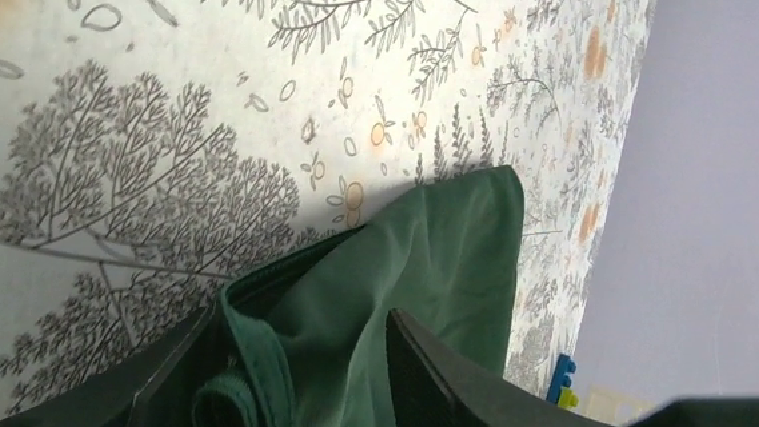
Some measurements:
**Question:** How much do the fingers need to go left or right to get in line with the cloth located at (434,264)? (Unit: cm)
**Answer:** right: 5.4cm

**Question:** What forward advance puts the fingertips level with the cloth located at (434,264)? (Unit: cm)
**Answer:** 6.4cm

